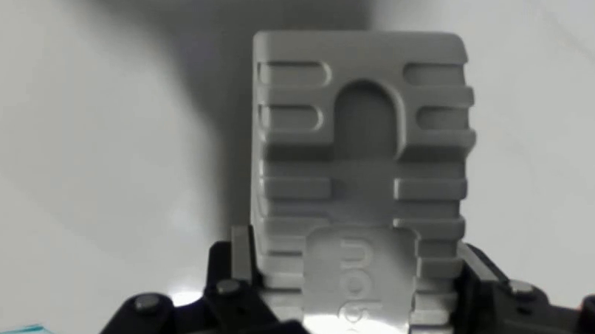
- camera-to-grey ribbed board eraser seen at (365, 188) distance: 14 cm.
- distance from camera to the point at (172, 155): 21 cm.
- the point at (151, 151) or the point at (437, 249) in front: The point at (437, 249).
